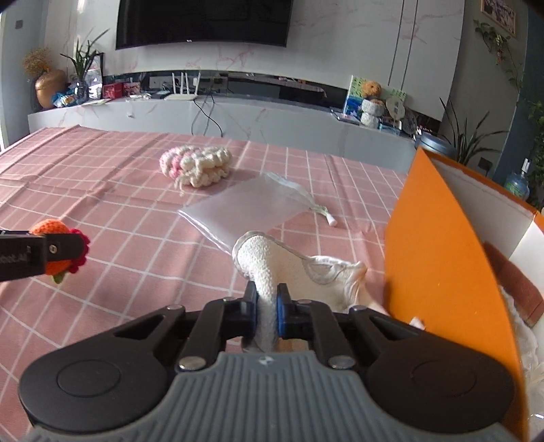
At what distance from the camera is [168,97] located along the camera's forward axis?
1.374 meters

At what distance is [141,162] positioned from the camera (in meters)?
0.364

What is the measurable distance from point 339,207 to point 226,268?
6.96 inches

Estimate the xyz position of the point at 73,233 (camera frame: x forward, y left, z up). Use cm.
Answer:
(14.3, 13.8, -0.3)

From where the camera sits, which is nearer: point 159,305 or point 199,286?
point 159,305

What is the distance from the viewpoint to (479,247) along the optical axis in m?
0.084

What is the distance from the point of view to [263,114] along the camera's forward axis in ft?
4.419

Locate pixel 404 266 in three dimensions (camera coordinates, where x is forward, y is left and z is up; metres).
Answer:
(0.183, -0.110, -0.029)

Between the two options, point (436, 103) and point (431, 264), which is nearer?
point (431, 264)

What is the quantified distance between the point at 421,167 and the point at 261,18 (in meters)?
1.511

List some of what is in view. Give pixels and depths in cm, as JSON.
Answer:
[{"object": "orange box", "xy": [442, 272], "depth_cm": 11.5}, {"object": "white textured cloth", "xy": [261, 268], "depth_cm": 13.9}]

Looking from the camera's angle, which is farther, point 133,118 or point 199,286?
point 133,118

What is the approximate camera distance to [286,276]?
0.152 m

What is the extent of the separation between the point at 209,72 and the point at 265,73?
372 mm

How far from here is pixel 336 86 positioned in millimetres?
1418

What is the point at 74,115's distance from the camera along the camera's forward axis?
137.3cm

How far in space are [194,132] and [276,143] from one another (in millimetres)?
511

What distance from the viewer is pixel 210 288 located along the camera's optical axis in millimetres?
194
